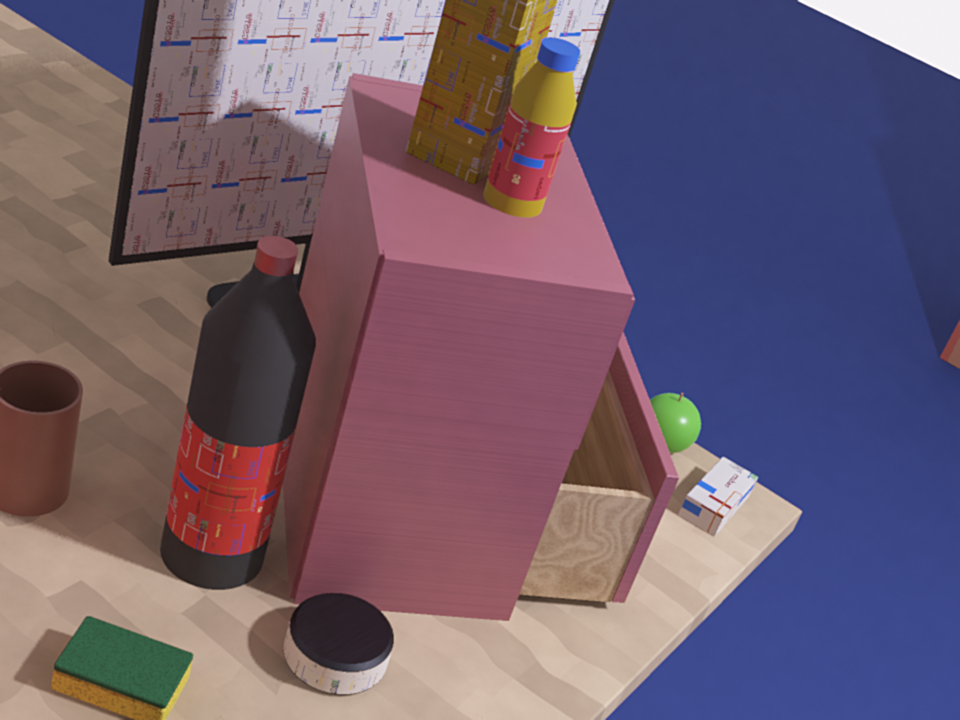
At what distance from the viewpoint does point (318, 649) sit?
45.34 inches

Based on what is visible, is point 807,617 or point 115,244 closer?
point 115,244

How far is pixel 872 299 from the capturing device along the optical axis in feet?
12.286

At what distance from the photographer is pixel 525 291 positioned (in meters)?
1.078

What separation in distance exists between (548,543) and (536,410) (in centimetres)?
16.7

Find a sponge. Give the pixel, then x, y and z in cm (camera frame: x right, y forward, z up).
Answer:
(122,670), at (-26.5, 109.4, -23.0)

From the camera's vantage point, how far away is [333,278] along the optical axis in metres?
1.224

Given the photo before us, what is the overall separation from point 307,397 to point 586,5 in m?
0.522

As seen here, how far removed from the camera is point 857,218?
4123mm

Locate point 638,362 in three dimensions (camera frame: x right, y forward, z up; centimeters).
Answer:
(34.5, 321.2, -0.5)

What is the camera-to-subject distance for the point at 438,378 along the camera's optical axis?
1114 mm

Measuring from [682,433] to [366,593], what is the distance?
42.7cm

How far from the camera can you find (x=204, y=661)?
115.8 centimetres

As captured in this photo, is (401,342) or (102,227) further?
(102,227)

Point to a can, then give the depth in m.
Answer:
(338, 643), 1.162 m

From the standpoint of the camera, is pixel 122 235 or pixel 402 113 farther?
pixel 122 235

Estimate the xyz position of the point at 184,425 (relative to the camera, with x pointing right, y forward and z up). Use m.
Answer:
(-0.233, 1.164, -0.052)

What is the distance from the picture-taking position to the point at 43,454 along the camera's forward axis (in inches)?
47.28

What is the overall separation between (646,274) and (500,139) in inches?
96.14
